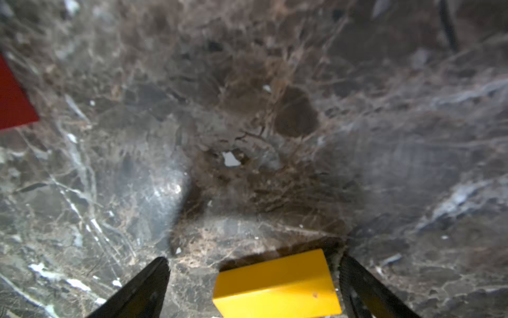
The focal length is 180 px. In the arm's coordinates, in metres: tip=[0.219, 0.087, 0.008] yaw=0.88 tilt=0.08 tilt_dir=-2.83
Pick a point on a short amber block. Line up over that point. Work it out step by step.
Short amber block: pixel (277, 286)
Spot straight below the gripper: (252, 264)
Gap right in the image ≈ 0.012 m
Gap up in the image ≈ 0.000 m
Image right, in the arm's axes = (cos(yaw), sin(yaw)) = (cos(0.88), sin(0.88)) = (0.637, 0.771)
Image up, in the arm's axes = (-sin(yaw), cos(yaw)) = (-0.771, 0.637)
Move = gap right × image right + gap up × image up = 0.012 × (0.637, 0.771) + 0.000 × (-0.771, 0.637) = (0.008, 0.009) m
Goal = tip + move = (0.219, 0.087) + (0.008, 0.009) = (0.227, 0.096) m
Distance to move = √(0.008² + 0.009²) = 0.012 m
Lined up before the move (within 0.02 m)? 0.012 < 0.02, so yes
